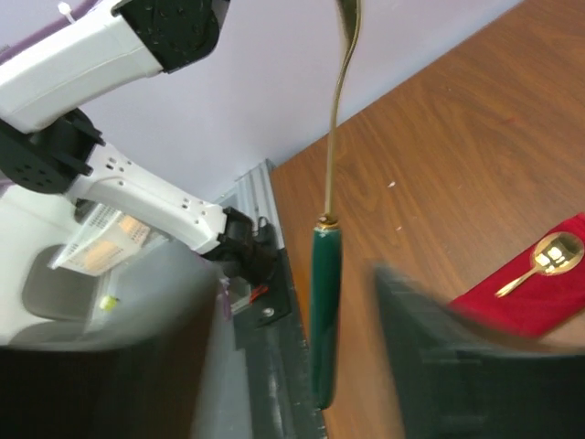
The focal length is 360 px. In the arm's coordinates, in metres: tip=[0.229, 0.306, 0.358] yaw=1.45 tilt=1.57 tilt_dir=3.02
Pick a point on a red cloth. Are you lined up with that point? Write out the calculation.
Red cloth: pixel (545, 301)
Spot straight below the gripper: (475, 417)
Offset right in the image ≈ 0.103 m
Offset up in the image ≈ 0.095 m
Image right, in the arm's axes = (cos(yaw), sin(yaw)) = (cos(1.45), sin(1.45)) = (0.121, 0.993)
Image up, in the arm's axes = (-sin(yaw), cos(yaw)) = (-0.993, 0.121)
Move = offset right × image right + offset up × image up = 0.103 × (0.121, 0.993) + 0.095 × (-0.993, 0.121) = (-0.082, 0.114) m
New position = tip + move = (0.229, 0.306) + (-0.082, 0.114) = (0.147, 0.420) m
Length of the move = √((-0.082)² + 0.114²) = 0.140 m
Lined up (within 0.02 m)? 0.140 ≥ 0.02, so no
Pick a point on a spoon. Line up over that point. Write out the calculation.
Spoon: pixel (558, 253)
Spot straight below the gripper: (475, 417)
Offset right in the image ≈ 0.133 m
Offset up in the image ≈ 0.139 m
Image right, in the arm's axes = (cos(yaw), sin(yaw)) = (cos(1.45), sin(1.45)) = (0.121, 0.993)
Image up, in the arm's axes = (-sin(yaw), cos(yaw)) = (-0.993, 0.121)
Move = offset right × image right + offset up × image up = 0.133 × (0.121, 0.993) + 0.139 × (-0.993, 0.121) = (-0.122, 0.149) m
New position = tip + move = (0.229, 0.306) + (-0.122, 0.149) = (0.107, 0.455) m
Length of the move = √((-0.122)² + 0.149²) = 0.193 m
Lined up to begin with (within 0.02 m)? 0.193 ≥ 0.02, so no
